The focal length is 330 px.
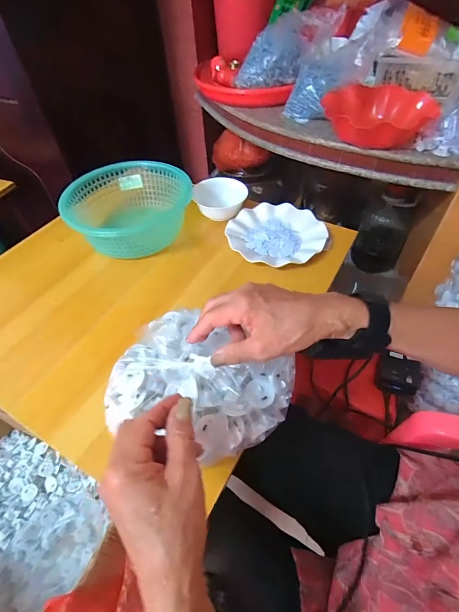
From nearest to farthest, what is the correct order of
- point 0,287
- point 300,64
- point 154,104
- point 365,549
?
point 365,549, point 0,287, point 300,64, point 154,104

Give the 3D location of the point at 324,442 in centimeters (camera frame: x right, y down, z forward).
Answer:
(13.3, 19.0, 46.4)

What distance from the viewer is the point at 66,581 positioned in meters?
0.70

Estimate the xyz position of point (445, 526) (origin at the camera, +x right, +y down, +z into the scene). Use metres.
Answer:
(0.213, 0.217, 0.327)

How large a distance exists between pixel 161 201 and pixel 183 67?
26.04 inches

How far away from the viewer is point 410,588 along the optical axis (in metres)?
0.30

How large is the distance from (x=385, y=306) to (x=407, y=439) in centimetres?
26.6

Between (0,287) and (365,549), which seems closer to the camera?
(365,549)

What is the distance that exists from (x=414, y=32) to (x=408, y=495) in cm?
88.3

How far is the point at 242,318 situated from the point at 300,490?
0.30m

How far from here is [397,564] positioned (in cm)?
31.8

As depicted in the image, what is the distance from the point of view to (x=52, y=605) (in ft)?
1.73

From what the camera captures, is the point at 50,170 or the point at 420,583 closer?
the point at 420,583

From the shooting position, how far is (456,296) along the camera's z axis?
0.65m

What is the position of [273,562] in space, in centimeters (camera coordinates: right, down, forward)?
(5.3, 30.5, 39.4)

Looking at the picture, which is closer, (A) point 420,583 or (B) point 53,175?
(A) point 420,583

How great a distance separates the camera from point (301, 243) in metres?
0.64

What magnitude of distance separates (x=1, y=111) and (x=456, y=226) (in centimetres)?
106.2

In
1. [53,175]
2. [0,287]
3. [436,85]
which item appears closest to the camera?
[0,287]

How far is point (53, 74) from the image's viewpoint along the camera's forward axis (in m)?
1.08

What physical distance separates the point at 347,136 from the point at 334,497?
0.68 m

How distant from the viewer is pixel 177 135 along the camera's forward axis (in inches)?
51.42

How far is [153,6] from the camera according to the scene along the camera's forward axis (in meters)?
0.98
